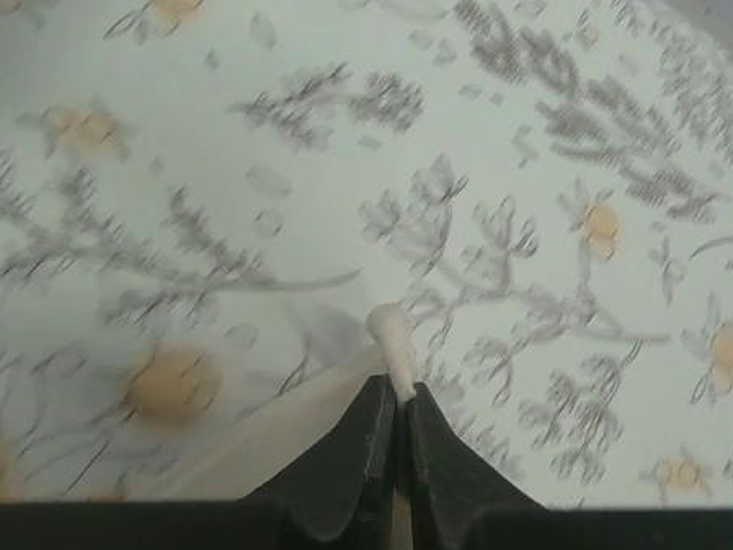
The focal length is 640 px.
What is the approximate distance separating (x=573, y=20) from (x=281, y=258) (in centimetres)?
13.2

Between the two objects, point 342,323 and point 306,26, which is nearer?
point 342,323

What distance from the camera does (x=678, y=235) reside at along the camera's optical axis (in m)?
0.203

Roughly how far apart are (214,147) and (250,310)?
44mm

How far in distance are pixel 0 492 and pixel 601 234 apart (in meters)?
0.172

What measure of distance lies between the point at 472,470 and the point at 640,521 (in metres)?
0.059

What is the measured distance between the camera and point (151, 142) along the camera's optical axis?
167 mm

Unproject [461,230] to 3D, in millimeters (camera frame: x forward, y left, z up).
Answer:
(183, -27, 12)

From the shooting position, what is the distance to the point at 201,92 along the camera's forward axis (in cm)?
17.4

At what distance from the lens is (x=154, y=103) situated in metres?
0.170

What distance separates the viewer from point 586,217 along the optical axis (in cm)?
19.5

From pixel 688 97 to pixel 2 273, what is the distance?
0.216 m

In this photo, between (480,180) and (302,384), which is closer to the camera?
(302,384)

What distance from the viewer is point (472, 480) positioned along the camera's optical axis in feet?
0.277

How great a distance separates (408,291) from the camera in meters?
0.173

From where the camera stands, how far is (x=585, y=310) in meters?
0.186

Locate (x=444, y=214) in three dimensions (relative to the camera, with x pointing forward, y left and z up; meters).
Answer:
(0.183, -0.022, 0.017)

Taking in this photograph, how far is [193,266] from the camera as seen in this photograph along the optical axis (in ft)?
0.528

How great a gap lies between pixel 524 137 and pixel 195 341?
115 millimetres

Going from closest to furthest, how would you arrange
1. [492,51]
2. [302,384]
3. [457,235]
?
[302,384] → [457,235] → [492,51]

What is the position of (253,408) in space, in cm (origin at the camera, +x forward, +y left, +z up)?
(15.5, 2.7, -3.2)

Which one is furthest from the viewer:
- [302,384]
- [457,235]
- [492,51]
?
[492,51]

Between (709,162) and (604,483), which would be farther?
(709,162)
